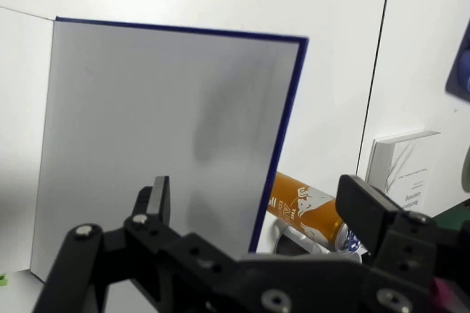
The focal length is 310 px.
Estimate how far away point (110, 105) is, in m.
0.23
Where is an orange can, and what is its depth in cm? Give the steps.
Pixel: (302, 206)
Edge pixels: (304, 233), (327, 194)
Size in the image = √((327 - 304)² + (233 - 194)²) = 45 px
True size ≈ 5.3 cm
Distance = focal length · true size / size in the image = 310 · 5.3 / 45 = 36.5 cm
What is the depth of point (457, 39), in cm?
62.9
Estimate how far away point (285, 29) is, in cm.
40.6
